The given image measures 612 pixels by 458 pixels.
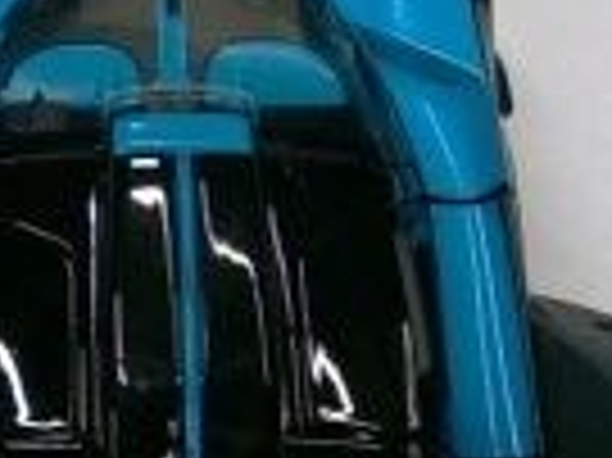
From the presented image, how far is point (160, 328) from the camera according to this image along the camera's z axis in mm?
74

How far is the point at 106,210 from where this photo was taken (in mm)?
76

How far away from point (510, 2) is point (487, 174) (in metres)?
0.09

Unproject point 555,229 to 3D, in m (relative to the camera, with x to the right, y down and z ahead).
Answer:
(0.037, 0.000, 0.164)

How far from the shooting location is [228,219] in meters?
0.08

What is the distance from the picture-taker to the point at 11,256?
7.5cm

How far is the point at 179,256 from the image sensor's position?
0.08 metres

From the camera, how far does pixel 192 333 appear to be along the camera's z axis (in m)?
0.07

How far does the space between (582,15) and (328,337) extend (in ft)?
0.36

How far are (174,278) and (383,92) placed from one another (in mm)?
26

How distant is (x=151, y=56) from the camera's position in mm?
84

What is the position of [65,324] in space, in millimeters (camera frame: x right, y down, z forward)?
(-19, 7, 74)

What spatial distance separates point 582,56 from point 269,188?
105mm

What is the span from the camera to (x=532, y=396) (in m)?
0.09

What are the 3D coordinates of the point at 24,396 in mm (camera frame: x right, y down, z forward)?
(-21, 13, 73)

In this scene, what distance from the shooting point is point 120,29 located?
0.09m
